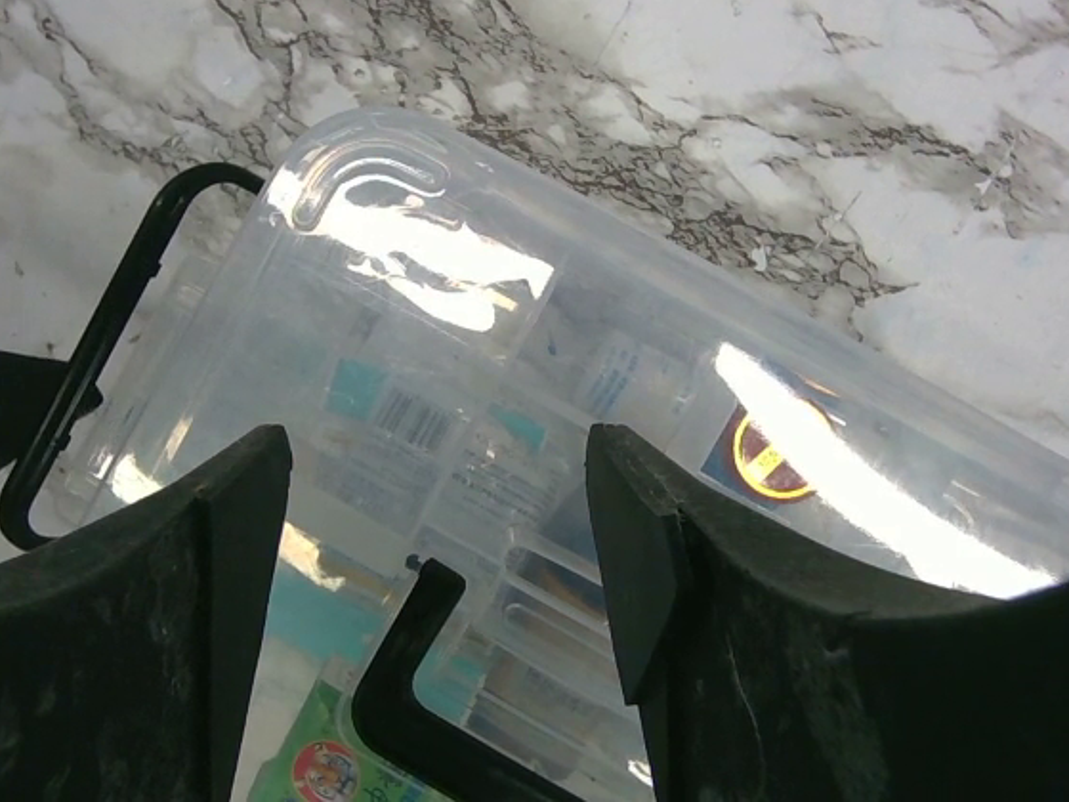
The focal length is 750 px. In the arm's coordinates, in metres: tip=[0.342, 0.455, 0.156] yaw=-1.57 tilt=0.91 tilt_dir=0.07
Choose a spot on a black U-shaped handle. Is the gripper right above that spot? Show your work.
Black U-shaped handle: at (432, 749)
Going straight down, the gripper lands at: (440, 435)
Offset right in the picture ~ -0.002 m
Offset up in the picture ~ -0.065 m
Picture right, in the arm's axes = (cos(yaw), sin(yaw)) = (cos(-1.57), sin(-1.57)) = (0.001, -1.000)
Picture up, in the arm's axes = (-sin(yaw), cos(yaw)) = (1.000, 0.001)
Move = offset right * picture right + offset up * picture up = -0.002 * (0.001, -1.000) + (-0.065) * (1.000, 0.001) = (-0.065, 0.002) m
New position = tip + move = (0.342, 0.455) + (-0.065, 0.002) = (0.277, 0.457) m
Distance to move = sqrt((-0.065)**2 + 0.002**2) = 0.065 m
Lined up (within 0.02 m)? 0.065 >= 0.02, so no
